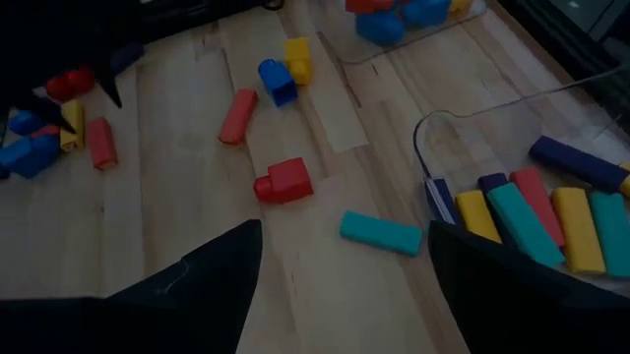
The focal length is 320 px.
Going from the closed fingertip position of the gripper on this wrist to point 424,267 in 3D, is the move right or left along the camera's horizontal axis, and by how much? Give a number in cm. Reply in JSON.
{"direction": "right", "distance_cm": 8.9}

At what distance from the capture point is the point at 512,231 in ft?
0.901

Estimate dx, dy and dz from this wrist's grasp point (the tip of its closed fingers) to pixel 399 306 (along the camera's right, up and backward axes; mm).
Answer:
(62, -97, -177)

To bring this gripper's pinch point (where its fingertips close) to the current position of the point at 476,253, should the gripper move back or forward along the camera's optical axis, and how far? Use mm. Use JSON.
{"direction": "back", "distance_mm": 30}

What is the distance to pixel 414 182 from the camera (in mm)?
338

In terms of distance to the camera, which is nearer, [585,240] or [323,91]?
[585,240]

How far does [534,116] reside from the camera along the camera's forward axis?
0.354 m

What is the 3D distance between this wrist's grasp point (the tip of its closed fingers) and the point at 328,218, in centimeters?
22.5

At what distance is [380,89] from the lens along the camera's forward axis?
0.400m

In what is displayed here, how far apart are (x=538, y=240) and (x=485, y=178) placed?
0.072 m

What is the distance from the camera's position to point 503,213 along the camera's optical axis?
0.918ft

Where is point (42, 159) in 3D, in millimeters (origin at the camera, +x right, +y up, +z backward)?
(-354, 24, -406)

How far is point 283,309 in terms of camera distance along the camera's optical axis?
298 millimetres

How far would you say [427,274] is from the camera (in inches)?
11.62

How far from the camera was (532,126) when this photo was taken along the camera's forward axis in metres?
0.350

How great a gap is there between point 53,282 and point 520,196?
47.8 cm

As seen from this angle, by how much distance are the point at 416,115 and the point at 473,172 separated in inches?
3.66

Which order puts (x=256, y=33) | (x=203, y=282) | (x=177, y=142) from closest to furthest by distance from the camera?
(x=203, y=282) < (x=177, y=142) < (x=256, y=33)

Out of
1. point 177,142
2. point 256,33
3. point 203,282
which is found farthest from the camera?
point 256,33

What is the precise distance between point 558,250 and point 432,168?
13.2cm

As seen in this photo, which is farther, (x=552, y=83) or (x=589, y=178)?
(x=552, y=83)

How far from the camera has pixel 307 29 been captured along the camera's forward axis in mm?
469

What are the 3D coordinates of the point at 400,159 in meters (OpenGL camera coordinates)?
(0.091, 0.020, -0.353)

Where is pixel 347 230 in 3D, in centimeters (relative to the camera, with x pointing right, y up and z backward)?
(2.9, -5.1, -31.0)

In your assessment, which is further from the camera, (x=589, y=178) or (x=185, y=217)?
(x=185, y=217)

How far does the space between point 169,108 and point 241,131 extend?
126 millimetres

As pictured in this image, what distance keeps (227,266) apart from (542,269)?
0.234 ft
